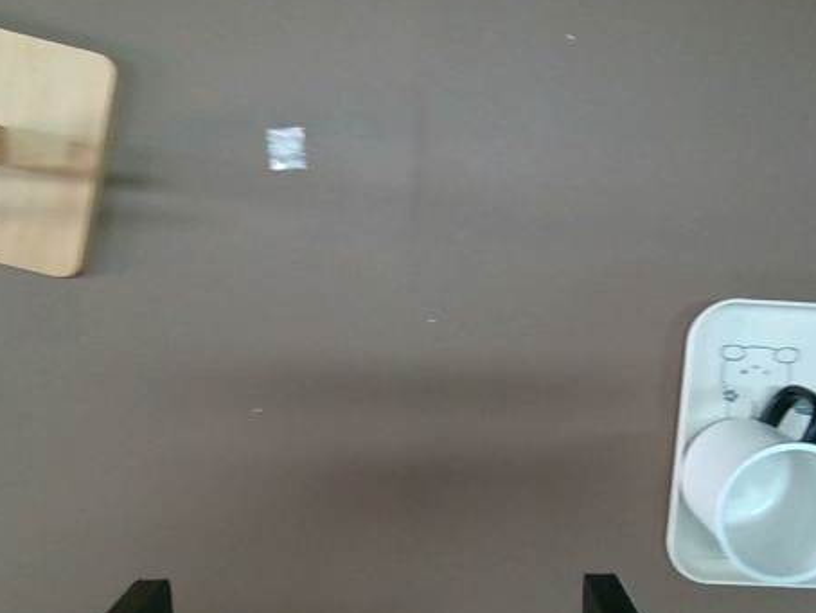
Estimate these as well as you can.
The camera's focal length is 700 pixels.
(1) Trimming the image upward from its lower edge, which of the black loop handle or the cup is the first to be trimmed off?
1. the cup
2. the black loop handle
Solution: 1
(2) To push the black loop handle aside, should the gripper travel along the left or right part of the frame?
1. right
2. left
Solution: 1
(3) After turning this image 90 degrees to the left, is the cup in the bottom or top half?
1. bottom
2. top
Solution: 2
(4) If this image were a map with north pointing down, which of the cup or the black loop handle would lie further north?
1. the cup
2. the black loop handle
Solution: 1
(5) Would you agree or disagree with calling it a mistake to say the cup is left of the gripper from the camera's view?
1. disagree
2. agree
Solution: 2
